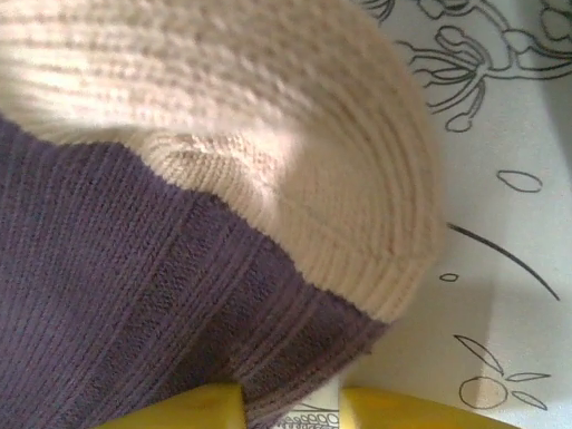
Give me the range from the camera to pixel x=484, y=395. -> approximately 3.2 inches
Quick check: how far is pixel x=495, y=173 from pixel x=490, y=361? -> approximately 1.4 inches
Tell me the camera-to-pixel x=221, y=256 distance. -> approximately 3.1 inches
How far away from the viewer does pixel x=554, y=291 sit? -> approximately 2.8 inches
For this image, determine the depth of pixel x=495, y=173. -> approximately 2.6 inches
